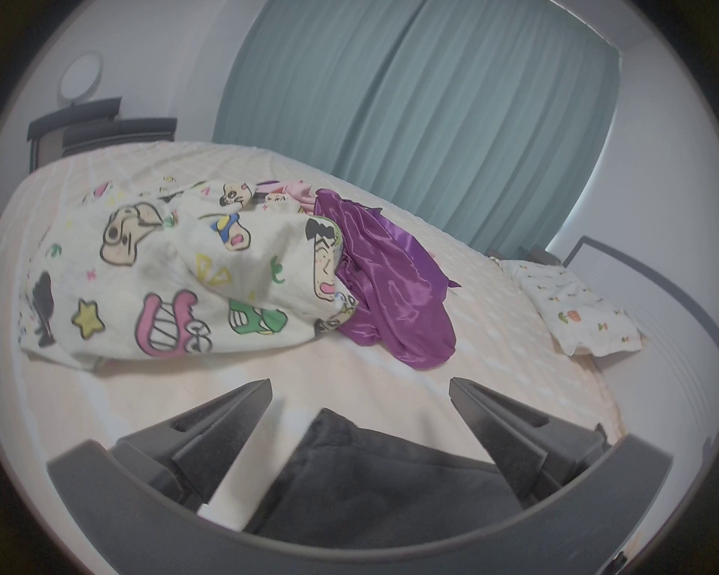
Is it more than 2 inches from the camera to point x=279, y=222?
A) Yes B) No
A
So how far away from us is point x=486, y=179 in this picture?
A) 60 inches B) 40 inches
B
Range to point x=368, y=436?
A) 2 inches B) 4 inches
B
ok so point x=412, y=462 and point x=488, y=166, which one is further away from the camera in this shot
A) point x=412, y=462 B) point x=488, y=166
B
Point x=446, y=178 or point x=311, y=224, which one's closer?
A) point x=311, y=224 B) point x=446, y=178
A
